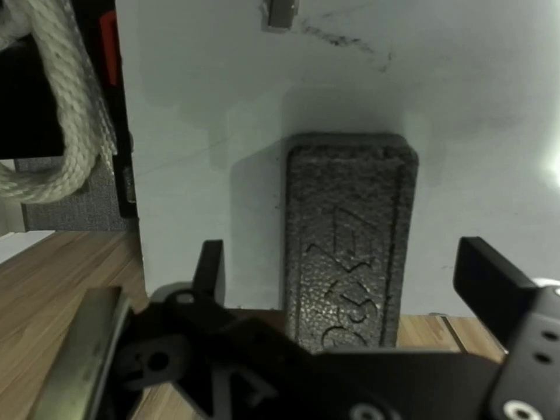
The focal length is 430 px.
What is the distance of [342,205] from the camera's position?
0.561 ft

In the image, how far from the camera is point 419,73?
0.180m

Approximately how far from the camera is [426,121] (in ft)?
0.607

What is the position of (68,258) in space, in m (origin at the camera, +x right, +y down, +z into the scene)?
(-0.509, 0.116, 1.014)

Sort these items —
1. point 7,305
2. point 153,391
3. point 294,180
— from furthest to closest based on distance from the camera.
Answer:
point 7,305
point 153,391
point 294,180

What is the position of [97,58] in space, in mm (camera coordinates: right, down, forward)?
(-96, -80, 221)

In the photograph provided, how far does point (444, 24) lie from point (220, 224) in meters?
0.129

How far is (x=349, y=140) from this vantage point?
6.84 inches

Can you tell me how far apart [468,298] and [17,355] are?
0.682m

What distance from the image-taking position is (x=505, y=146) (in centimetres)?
18.6

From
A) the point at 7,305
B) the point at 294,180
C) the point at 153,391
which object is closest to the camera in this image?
the point at 294,180

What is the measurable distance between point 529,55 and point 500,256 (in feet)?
0.291

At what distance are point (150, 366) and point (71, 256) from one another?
1.027 metres

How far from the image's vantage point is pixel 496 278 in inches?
5.34

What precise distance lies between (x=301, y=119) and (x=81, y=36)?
0.120 metres

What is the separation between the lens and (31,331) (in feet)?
2.266

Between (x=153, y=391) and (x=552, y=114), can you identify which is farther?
(x=153, y=391)

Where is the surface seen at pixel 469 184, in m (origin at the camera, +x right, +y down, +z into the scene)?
(0.083, -0.011, 0.191)

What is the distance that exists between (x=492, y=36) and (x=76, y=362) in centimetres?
18.4

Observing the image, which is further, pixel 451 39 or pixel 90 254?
pixel 90 254

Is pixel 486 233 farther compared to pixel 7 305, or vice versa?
pixel 7 305

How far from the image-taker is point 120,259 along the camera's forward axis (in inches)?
39.23

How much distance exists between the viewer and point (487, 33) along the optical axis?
174mm
